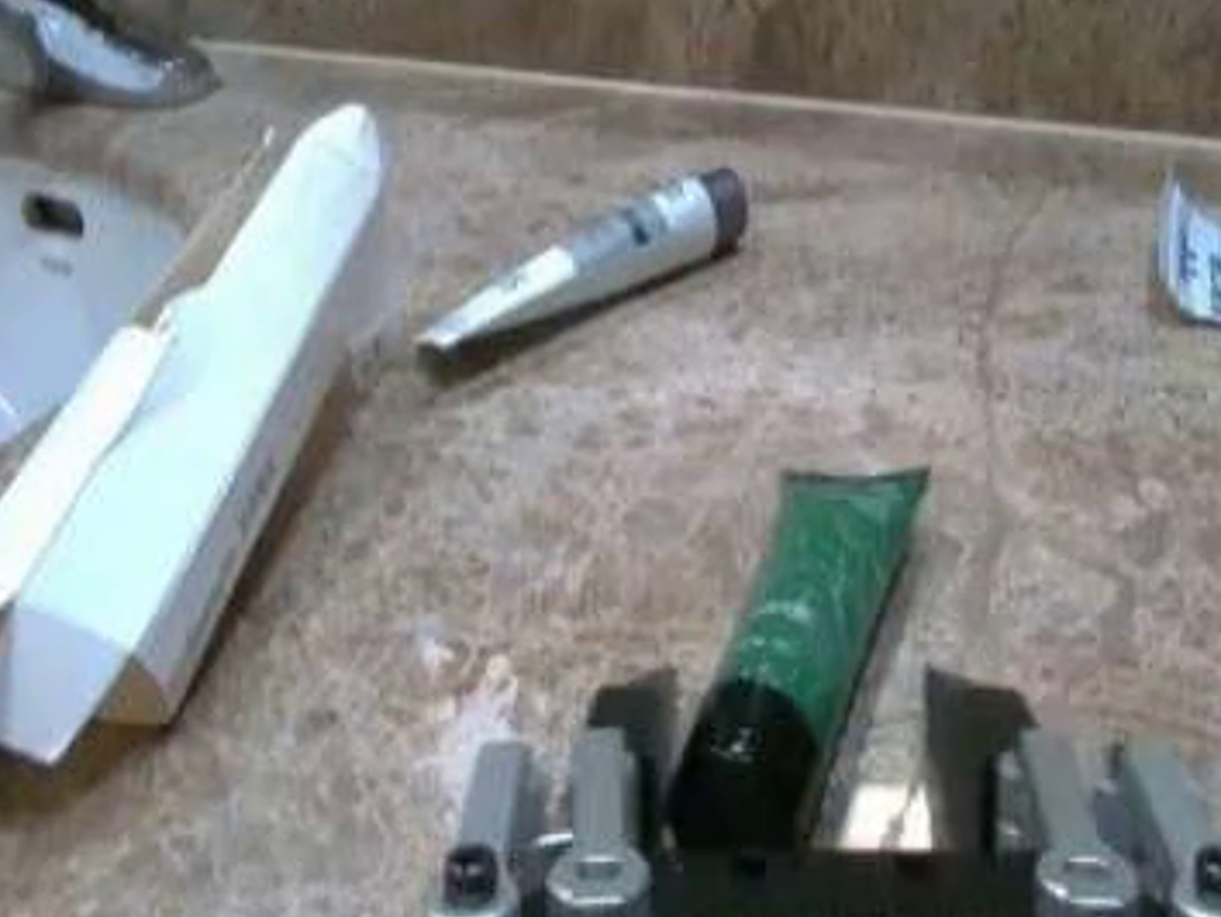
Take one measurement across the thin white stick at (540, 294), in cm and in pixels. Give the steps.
Real size: about 11.6 cm
Edges: (430, 350), (742, 194)
Size in pixels = sqrt((742 - 430)^2 + (350 - 194)^2) = 349 px
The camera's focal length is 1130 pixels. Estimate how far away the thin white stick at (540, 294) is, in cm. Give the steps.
Depth = focal length * real size / size in pixels = 1130 * 11.6 / 349 = 37.6 cm
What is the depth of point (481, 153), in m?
0.493
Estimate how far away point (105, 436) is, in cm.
24.7
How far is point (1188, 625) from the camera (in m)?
0.248
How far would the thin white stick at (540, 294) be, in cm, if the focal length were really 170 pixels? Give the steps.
Depth = focal length * real size / size in pixels = 170 * 11.6 / 349 = 5.7 cm
